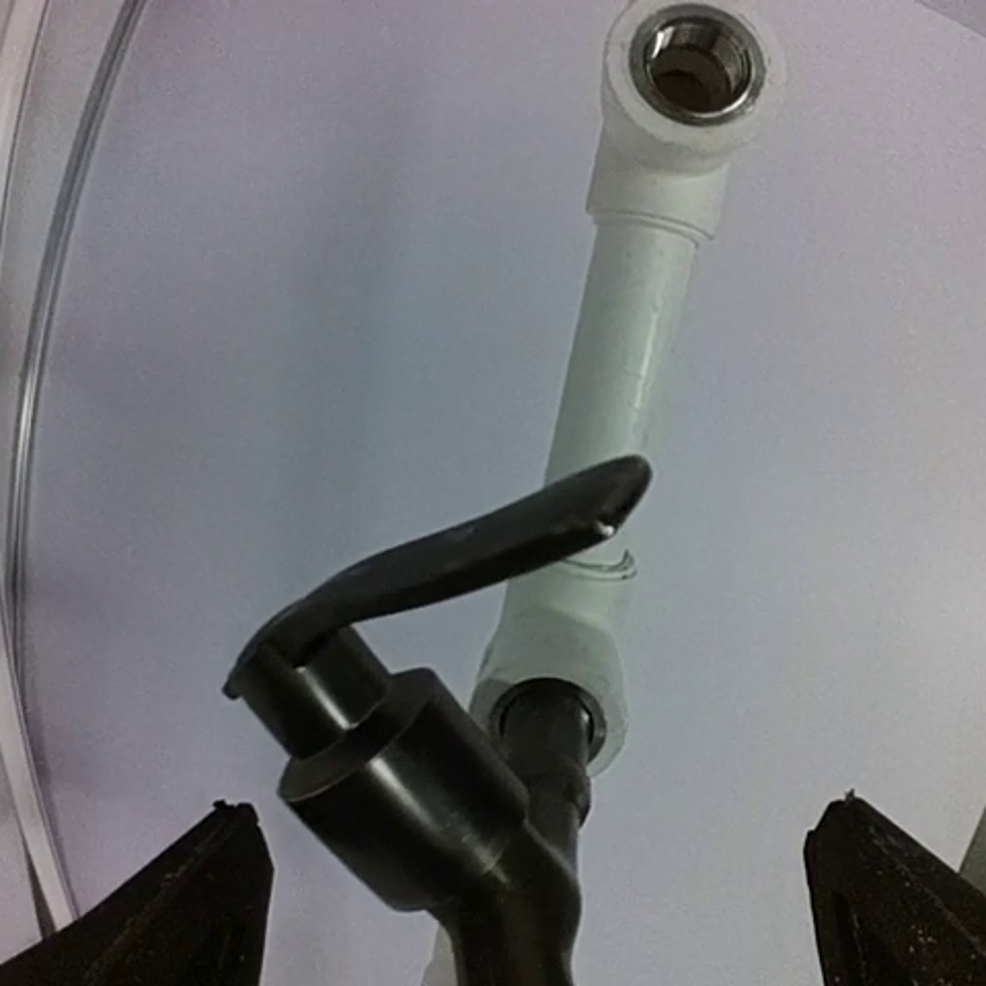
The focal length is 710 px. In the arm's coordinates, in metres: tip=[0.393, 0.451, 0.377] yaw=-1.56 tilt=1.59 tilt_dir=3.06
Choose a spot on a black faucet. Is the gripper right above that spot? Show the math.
Black faucet: pixel (454, 820)
Where the gripper would land: (529, 845)
Offset right in the image ≈ 0.007 m (as if seen from straight overhead; perspective puts the point's pixel left of the landing spot)
Offset up in the image ≈ 0.002 m
Image right, in the arm's axes = (cos(yaw), sin(yaw)) = (cos(-1.56), sin(-1.56)) = (0.011, -1.000)
Image up, in the arm's axes = (-sin(yaw), cos(yaw)) = (1.000, 0.011)
Move = offset right · image right + offset up · image up = 0.007 · (0.011, -1.000) + 0.002 · (1.000, 0.011) = (0.002, -0.007) m
New position = tip + move = (0.393, 0.451) + (0.002, -0.007) = (0.395, 0.444) m
Distance to move = √(0.002² + (-0.007)²) = 0.007 m
Lined up (within 0.02 m)? 0.007 < 0.02, so yes
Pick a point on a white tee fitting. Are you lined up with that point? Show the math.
White tee fitting: pixel (691, 70)
Where the gripper would land: (529, 845)
Offset right in the image ≈ 0.104 m
Offset up in the image ≈ -0.102 m (as if seen from straight overhead; perspective puts the point's pixel above the landing spot)
Image right, in the arm's axes = (cos(yaw), sin(yaw)) = (cos(-1.56), sin(-1.56)) = (0.011, -1.000)
Image up, in the arm's axes = (-sin(yaw), cos(yaw)) = (1.000, 0.011)
Move = offset right · image right + offset up · image up = 0.104 · (0.011, -1.000) + (-0.102) · (1.000, 0.011) = (-0.101, -0.105) m
New position = tip + move = (0.393, 0.451) + (-0.101, -0.105) = (0.292, 0.346) m
Distance to move = √((-0.101)² + (-0.105)²) = 0.146 m
Lined up (within 0.02 m)? 0.146 ≥ 0.02, so no
